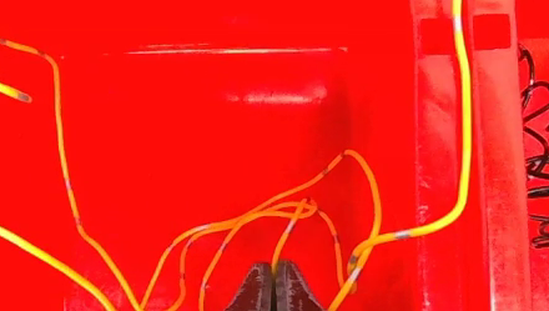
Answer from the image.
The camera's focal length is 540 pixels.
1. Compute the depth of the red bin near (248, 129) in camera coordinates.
0.175m
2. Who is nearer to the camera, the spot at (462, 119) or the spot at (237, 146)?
the spot at (462, 119)
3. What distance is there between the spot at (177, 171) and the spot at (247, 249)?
0.034m
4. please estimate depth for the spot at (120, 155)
0.175m
